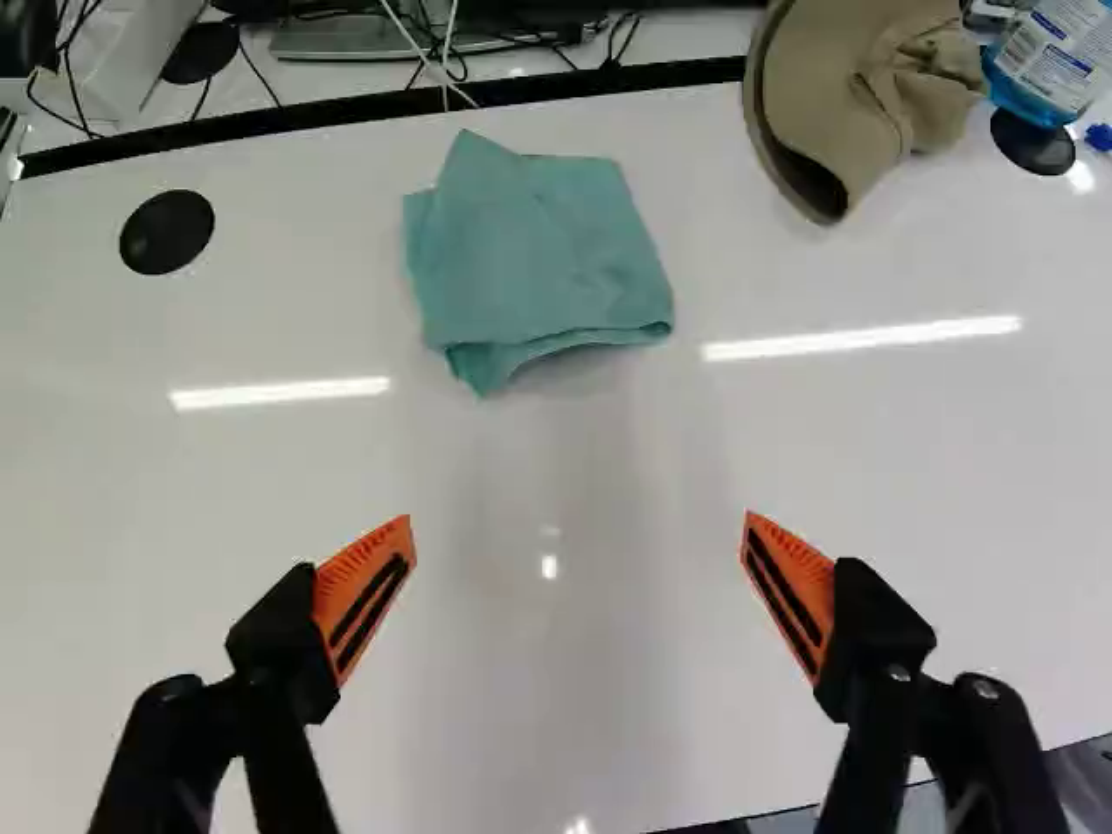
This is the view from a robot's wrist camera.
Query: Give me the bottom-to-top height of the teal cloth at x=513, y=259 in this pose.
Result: 4.6 cm.
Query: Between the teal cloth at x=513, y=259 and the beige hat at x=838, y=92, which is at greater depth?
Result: The beige hat.
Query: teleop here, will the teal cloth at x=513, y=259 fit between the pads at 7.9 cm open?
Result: No.
